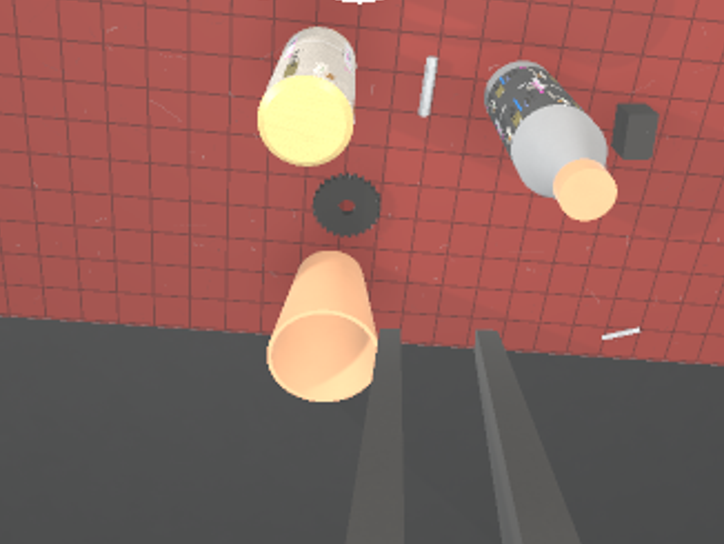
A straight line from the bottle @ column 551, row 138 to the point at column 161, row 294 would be 36 cm long.
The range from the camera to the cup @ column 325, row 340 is 56 cm.
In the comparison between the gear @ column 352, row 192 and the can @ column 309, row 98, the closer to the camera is the can.
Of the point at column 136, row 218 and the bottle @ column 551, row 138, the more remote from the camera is the point at column 136, row 218.
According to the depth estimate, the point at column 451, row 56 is 49 cm from the camera.
